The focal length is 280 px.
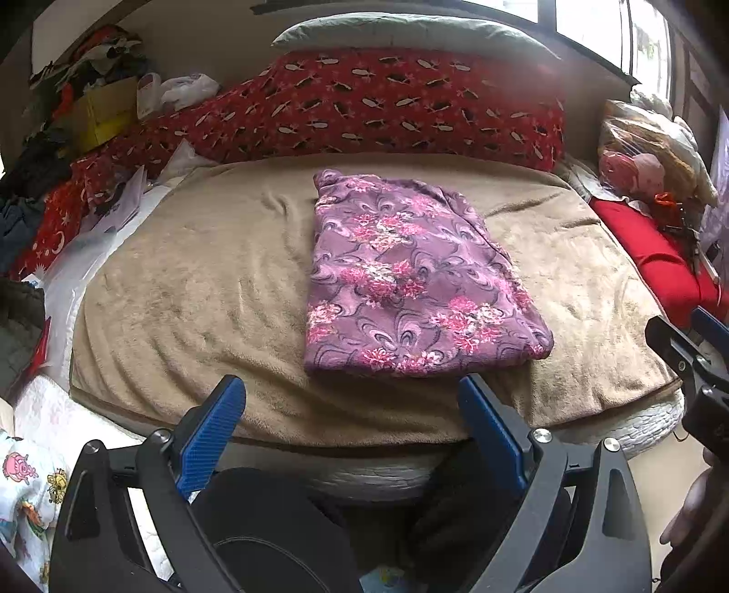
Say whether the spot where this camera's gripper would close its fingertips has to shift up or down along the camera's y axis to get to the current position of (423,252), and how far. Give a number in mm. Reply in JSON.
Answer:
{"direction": "up", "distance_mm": 78}

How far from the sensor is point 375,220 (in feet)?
0.970

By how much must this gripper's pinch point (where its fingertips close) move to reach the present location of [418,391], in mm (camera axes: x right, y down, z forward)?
(52, 41, 89)

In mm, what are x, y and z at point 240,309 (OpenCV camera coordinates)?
(-118, 11, 272)

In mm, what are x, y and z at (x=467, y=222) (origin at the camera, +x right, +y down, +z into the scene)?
(133, -91, 306)

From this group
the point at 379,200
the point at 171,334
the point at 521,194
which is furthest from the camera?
the point at 521,194

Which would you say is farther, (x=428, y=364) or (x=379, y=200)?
(x=379, y=200)

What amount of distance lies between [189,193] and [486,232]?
56.0 centimetres

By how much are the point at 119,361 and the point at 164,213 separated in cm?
32.3

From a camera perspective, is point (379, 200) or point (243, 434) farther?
point (379, 200)

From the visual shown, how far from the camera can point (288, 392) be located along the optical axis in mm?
227

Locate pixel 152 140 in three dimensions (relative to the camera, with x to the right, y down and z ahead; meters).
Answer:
(-0.598, -0.469, 0.561)

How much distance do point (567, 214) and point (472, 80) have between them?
37.4cm

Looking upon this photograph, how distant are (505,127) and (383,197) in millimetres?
493

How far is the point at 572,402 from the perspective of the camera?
0.672 ft

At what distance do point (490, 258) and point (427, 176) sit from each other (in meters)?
0.276

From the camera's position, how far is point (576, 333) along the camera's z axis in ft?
0.793

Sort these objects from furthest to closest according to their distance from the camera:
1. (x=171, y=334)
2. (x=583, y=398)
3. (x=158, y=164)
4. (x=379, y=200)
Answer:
(x=158, y=164) > (x=379, y=200) > (x=171, y=334) > (x=583, y=398)

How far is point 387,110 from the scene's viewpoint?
53.5 centimetres

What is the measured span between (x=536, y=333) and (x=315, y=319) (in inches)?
7.74

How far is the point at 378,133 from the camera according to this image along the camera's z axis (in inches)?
22.81

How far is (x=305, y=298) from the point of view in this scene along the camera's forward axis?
0.922 ft

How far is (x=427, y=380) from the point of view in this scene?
22.0 cm

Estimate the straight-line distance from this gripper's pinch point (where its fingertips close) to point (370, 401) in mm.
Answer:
103

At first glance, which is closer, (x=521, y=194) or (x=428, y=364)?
(x=428, y=364)

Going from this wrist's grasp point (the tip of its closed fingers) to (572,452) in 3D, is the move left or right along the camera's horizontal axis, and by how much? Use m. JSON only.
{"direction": "right", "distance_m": 0.065}

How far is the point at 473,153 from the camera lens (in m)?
0.587
